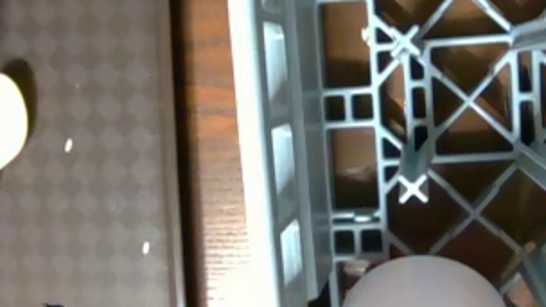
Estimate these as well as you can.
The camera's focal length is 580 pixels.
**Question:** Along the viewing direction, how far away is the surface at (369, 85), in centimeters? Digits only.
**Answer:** 28.2

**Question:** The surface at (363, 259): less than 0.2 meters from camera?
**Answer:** nope

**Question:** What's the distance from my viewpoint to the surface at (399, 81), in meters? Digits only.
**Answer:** 0.276

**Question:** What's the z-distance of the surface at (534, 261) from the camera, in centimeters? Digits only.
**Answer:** 25.7

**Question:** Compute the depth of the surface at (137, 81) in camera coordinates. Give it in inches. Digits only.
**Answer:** 12.6

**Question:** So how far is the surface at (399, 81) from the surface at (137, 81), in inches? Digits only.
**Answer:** 5.5

